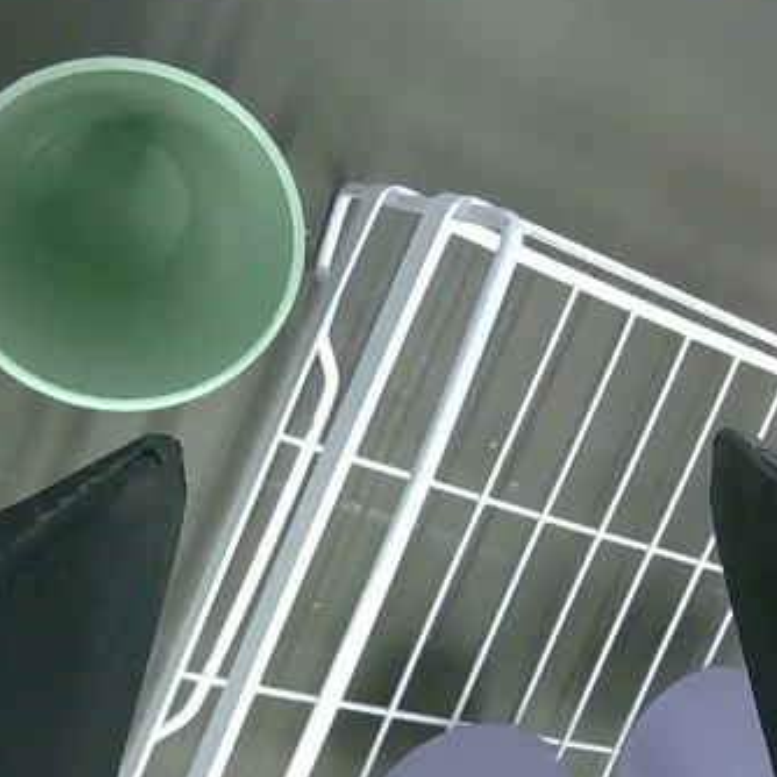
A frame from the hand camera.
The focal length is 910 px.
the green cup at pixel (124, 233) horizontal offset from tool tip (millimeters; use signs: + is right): -104
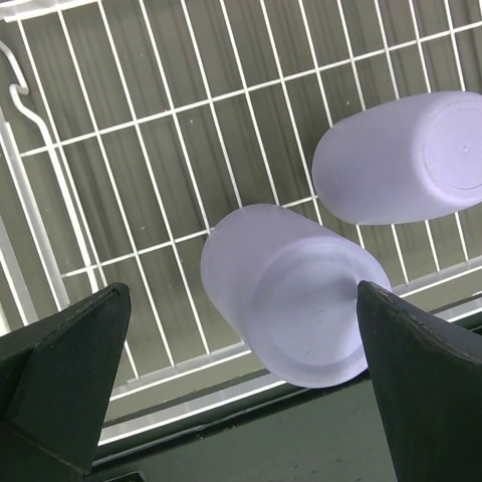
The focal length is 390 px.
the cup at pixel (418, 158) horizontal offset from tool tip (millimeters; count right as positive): 79
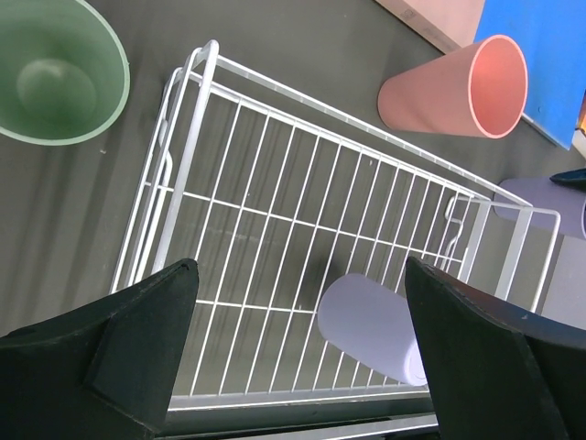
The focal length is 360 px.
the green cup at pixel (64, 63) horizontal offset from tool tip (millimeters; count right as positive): -174
